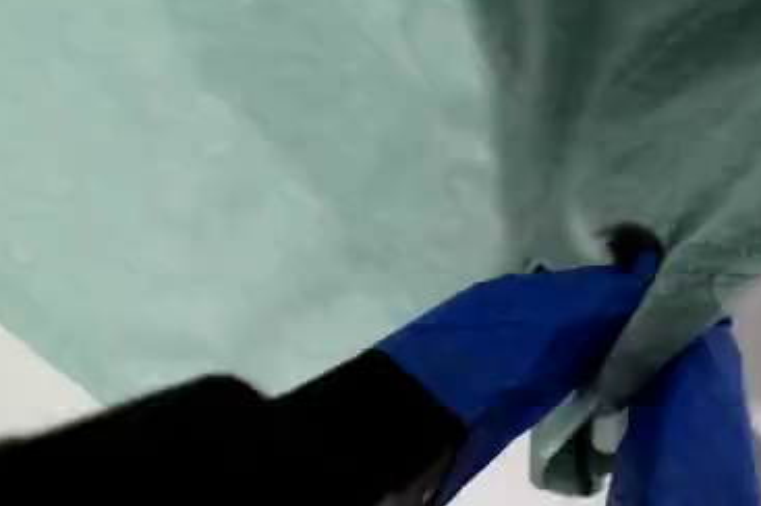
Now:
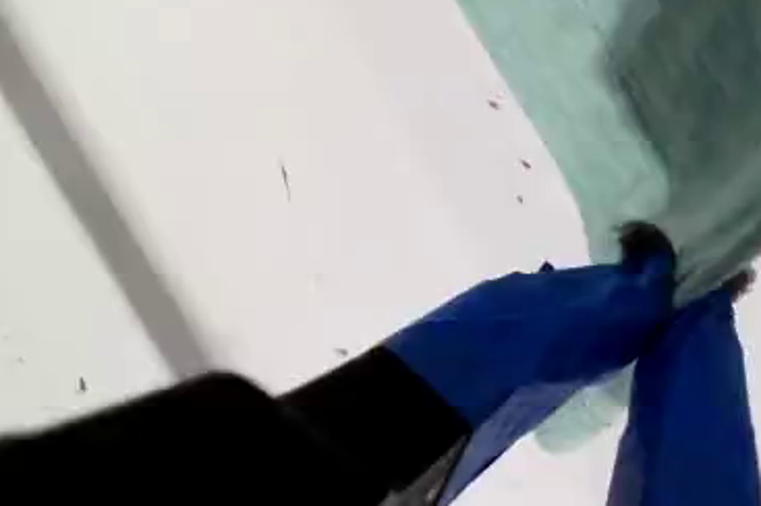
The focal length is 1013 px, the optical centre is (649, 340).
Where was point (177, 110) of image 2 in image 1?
out of view
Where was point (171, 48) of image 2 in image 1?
out of view
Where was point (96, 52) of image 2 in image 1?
out of view
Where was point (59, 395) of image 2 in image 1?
out of view
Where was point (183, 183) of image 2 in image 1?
out of view
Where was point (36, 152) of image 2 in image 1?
out of view
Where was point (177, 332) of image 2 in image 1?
out of view
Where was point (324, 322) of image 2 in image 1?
out of view
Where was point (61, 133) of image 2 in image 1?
out of view
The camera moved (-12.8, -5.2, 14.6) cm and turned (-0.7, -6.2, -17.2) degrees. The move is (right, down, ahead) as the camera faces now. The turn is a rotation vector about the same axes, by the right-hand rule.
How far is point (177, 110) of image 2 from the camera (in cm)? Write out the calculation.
In image 1: out of view, so can't triangulate
Depth by eye ≈ 26.0 cm
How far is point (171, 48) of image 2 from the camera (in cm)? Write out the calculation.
In image 1: out of view, so can't triangulate
Depth by eye ≈ 24.8 cm
